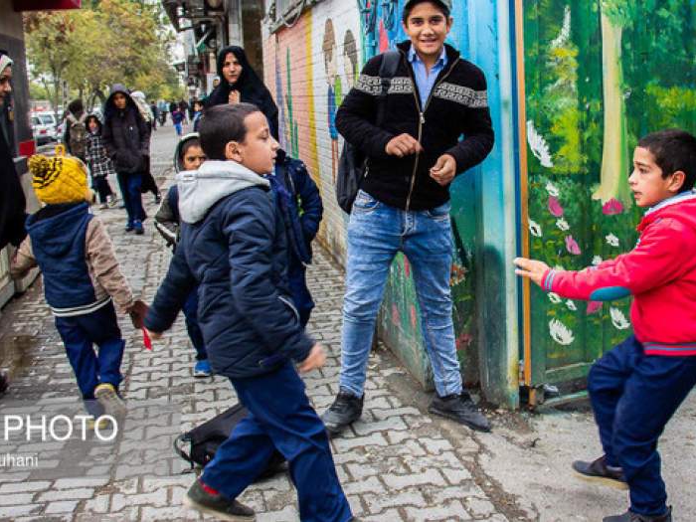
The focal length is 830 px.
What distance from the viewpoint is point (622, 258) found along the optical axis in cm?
299

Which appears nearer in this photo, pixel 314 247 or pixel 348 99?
pixel 348 99

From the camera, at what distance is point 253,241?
282cm

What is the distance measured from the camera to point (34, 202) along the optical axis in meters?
7.76

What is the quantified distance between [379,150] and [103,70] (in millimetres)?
37206

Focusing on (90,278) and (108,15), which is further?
(108,15)

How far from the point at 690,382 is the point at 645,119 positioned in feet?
5.41

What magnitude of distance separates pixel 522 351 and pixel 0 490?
2568 millimetres

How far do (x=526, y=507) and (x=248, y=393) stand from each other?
1266 millimetres

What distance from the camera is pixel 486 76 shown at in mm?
4050

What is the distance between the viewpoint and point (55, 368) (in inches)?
216

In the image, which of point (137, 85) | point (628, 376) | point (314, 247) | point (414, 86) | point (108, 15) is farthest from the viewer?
point (137, 85)

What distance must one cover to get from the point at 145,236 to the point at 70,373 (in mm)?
5172

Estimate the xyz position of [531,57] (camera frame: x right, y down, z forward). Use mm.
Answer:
(858, -954, 3917)

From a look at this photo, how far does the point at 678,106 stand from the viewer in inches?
169

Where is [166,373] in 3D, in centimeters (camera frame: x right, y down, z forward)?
(-116, 72, 528)

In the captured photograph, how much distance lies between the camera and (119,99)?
10.2 m

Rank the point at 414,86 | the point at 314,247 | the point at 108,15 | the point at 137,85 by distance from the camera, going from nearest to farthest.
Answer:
the point at 414,86 → the point at 314,247 → the point at 108,15 → the point at 137,85

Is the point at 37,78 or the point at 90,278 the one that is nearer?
the point at 90,278

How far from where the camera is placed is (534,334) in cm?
421

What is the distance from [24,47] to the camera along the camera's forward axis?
330 inches

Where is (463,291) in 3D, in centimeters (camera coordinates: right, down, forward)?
(62, 16, 445)

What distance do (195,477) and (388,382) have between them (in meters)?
1.49
